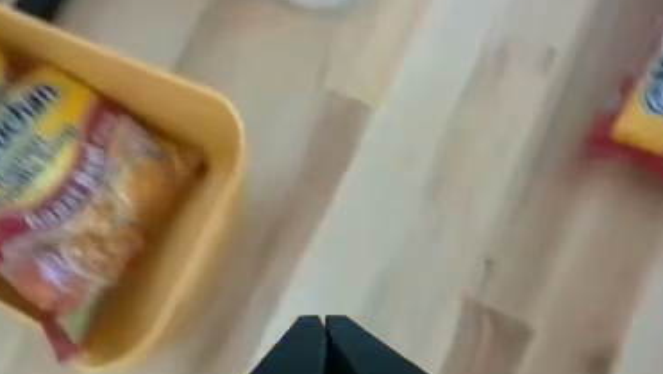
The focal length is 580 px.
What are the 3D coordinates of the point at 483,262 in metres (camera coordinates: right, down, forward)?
(0.084, 0.043, 0.335)

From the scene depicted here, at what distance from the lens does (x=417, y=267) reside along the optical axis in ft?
1.09

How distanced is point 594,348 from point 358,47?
8.76 inches

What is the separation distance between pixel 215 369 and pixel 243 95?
0.17 meters

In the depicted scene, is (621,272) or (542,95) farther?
(542,95)

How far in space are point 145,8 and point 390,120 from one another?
181mm

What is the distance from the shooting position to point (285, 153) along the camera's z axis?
35.7 cm

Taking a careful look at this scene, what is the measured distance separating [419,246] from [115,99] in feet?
0.63

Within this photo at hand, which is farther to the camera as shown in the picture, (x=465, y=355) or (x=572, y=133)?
(x=572, y=133)

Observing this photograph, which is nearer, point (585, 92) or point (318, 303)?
point (318, 303)

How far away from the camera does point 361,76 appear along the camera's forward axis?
0.37 m

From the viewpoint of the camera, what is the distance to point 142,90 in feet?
1.00

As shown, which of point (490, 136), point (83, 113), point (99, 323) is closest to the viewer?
point (99, 323)

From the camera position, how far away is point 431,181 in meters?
0.35

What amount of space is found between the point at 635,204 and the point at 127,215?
0.28 m

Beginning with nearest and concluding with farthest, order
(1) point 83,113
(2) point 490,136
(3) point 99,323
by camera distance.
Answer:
(3) point 99,323 → (1) point 83,113 → (2) point 490,136

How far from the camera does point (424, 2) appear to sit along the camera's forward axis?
0.39 metres

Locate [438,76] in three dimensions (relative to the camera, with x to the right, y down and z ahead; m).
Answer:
(0.064, -0.067, 0.374)

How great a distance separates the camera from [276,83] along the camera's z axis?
372mm

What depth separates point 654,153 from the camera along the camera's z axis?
0.33m

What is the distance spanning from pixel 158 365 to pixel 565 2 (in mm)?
333

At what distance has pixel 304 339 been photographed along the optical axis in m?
0.09

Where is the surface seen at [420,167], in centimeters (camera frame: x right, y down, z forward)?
(5.2, -1.1, 35.4)
